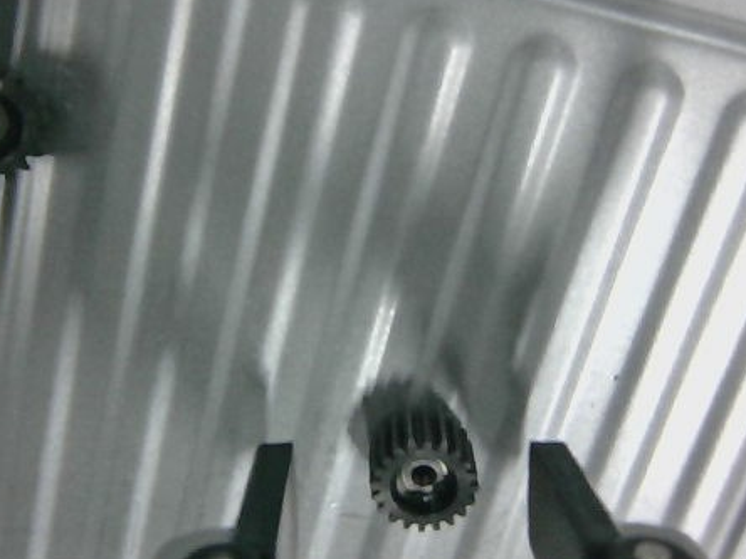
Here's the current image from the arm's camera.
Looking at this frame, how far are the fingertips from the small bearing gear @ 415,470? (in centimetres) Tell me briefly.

The distance separating the small bearing gear @ 415,470 from the fingertips is 0.5 centimetres.

